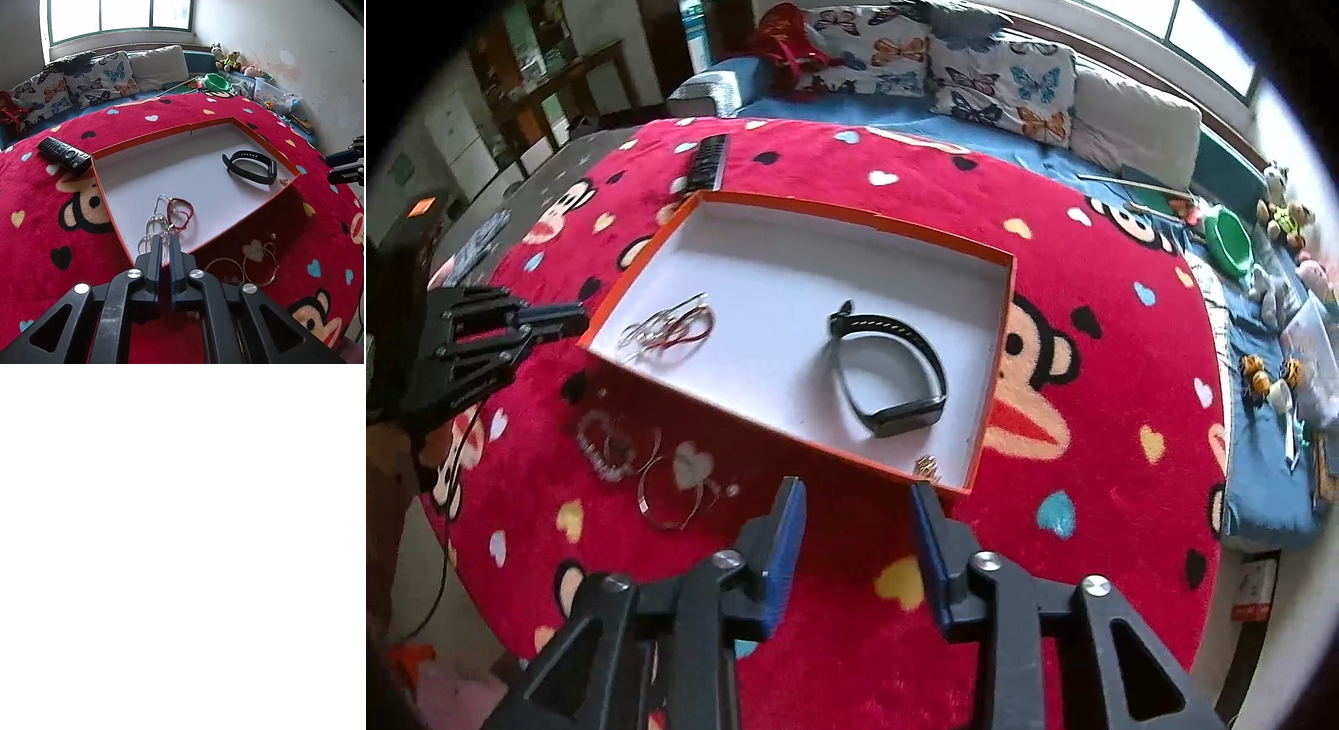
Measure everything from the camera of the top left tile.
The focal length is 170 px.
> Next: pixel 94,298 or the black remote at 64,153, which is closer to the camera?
pixel 94,298
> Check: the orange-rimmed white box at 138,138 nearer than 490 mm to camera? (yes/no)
yes
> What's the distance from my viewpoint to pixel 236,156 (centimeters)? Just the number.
28.9
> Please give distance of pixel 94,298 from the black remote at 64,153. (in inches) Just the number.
10.9
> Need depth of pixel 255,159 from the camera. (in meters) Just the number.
0.300
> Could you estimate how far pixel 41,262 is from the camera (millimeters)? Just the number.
144
